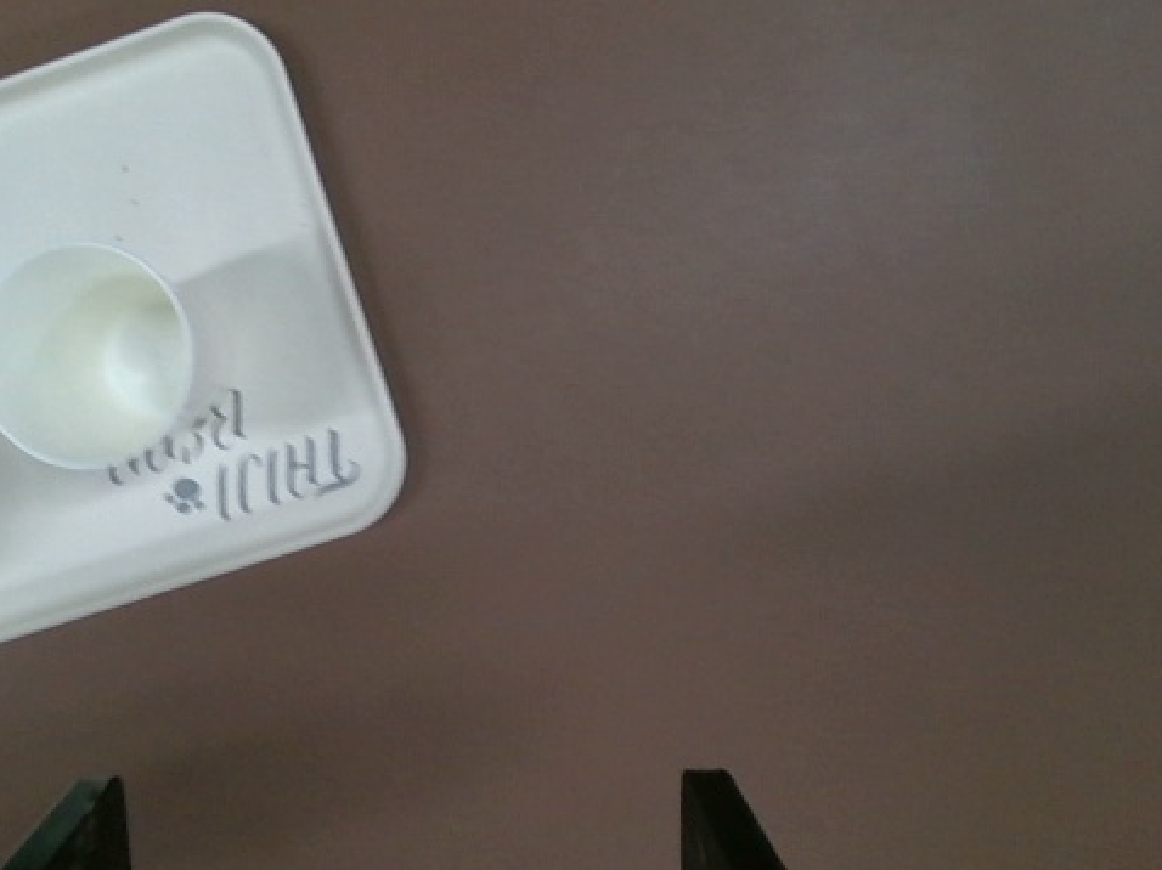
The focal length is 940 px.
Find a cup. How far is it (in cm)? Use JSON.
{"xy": [86, 370], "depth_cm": 39.8}
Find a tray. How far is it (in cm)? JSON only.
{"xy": [156, 147], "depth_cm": 39.2}
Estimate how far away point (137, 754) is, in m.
0.41
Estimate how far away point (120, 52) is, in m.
0.38
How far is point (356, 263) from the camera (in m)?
0.39
